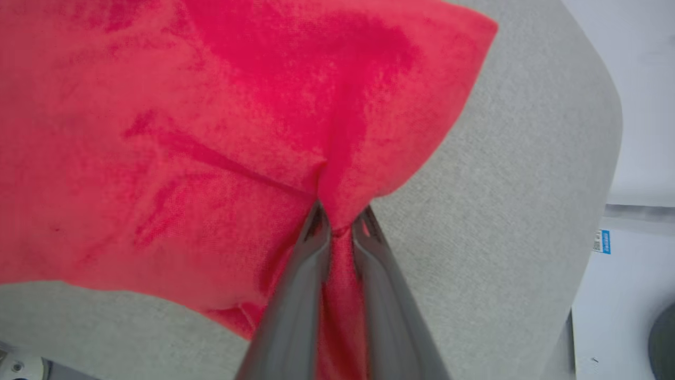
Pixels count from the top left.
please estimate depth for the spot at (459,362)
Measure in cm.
21.5 centimeters

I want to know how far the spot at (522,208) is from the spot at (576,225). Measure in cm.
9.9 centimeters

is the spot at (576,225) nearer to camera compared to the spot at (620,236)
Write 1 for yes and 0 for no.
1

